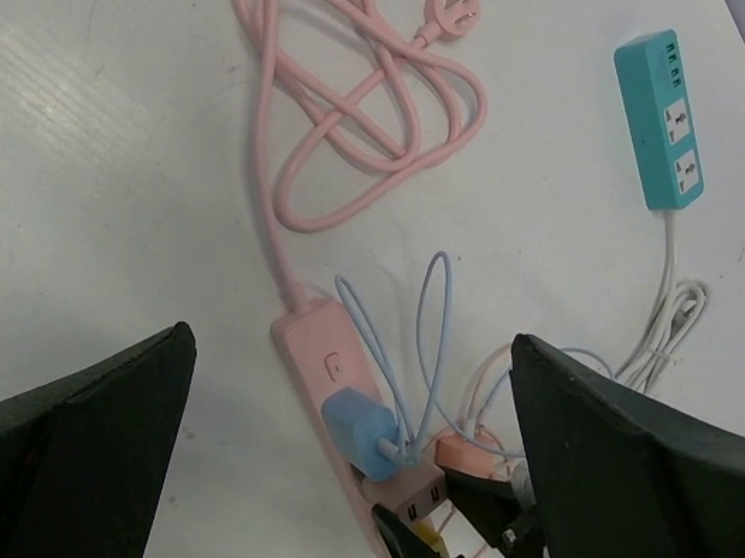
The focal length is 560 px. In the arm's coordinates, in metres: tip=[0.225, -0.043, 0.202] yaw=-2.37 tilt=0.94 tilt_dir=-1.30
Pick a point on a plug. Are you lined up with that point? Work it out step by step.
Plug: at (452, 12)
Spot straight below the gripper: (172, 278)
Error right in the picture ~ 0.181 m
Error up in the picture ~ 0.176 m
Picture right, in the arm's axes = (cos(yaw), sin(yaw)) = (cos(-2.37), sin(-2.37)) = (-0.717, -0.697)
Picture up, in the arm's axes = (-sin(yaw), cos(yaw)) = (0.697, -0.717)
Move = error right * picture right + error up * picture up = 0.181 * (-0.717, -0.697) + 0.176 * (0.697, -0.717) = (-0.007, -0.252) m
Target = tip + move = (0.225, -0.043) + (-0.007, -0.252) = (0.218, -0.295) m
Distance to move = sqrt((-0.007)**2 + (-0.252)**2) = 0.252 m
Lined up (within 0.02 m)? 0.252 >= 0.02, so no
